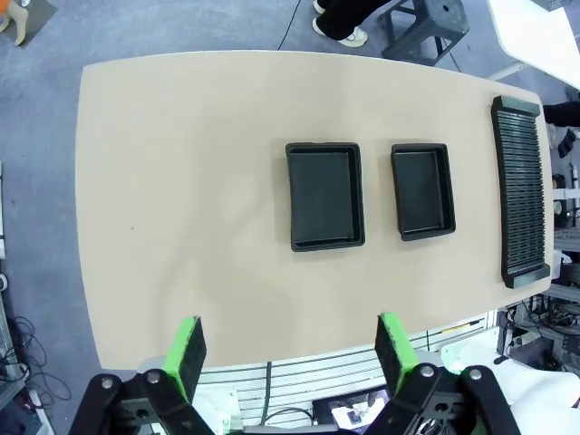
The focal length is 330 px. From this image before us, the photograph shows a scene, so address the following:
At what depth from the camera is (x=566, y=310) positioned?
1503mm

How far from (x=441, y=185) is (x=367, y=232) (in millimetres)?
203

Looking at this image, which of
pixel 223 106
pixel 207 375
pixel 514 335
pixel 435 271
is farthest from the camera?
pixel 514 335

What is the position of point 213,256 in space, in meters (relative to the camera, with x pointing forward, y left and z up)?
(0.566, 0.137, -0.061)

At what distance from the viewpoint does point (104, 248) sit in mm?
525

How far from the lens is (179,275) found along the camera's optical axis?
0.556 metres

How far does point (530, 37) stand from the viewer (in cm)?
74.0

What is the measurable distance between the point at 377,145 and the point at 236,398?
26.25 inches

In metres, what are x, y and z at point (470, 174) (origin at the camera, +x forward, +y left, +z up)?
(0.673, -0.418, 0.109)

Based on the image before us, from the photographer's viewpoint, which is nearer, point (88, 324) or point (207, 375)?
point (207, 375)

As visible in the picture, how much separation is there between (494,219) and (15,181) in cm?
194.9

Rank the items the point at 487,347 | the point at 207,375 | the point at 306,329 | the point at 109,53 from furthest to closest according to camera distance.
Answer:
1. the point at 109,53
2. the point at 487,347
3. the point at 207,375
4. the point at 306,329

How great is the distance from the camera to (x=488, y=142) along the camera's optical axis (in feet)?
2.242

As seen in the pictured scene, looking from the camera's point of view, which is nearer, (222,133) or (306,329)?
(222,133)

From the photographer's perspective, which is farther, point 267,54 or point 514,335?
point 514,335

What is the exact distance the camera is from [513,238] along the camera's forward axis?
27.00 inches

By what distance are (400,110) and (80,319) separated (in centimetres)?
160.6

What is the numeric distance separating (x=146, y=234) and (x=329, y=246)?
0.328 meters

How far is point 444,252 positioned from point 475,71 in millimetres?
1756

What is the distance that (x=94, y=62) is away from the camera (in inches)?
49.21

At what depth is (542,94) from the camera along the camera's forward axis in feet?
6.303

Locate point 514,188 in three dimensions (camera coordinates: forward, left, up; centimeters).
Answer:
(68.2, -56.1, 8.1)

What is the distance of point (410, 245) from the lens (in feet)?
2.114
